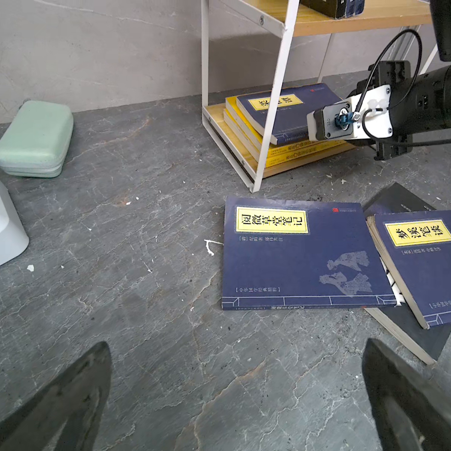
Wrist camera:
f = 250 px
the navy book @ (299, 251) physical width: 13.3 cm
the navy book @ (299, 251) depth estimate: 31.4 cm
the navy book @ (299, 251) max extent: 18.9 cm
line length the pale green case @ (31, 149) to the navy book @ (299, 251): 38.8 cm
